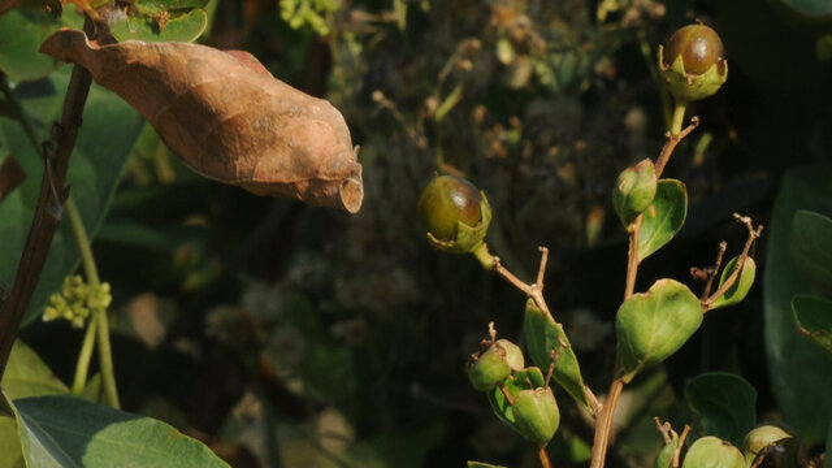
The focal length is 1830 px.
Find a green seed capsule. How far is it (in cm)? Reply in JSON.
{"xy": [454, 215], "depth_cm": 20.0}
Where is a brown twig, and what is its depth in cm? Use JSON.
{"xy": [739, 264], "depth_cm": 20.0}
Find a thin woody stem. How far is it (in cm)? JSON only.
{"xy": [531, 294], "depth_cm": 20.3}
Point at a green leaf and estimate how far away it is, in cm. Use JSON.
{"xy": [549, 342], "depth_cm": 20.2}
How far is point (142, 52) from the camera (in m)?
0.189
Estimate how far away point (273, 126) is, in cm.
18.8
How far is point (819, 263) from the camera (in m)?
0.221
